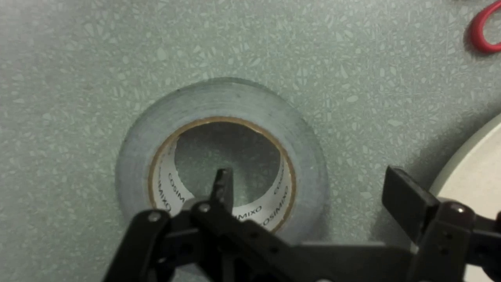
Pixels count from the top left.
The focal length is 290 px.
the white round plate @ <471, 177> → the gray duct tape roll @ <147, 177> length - 21.9 centimeters
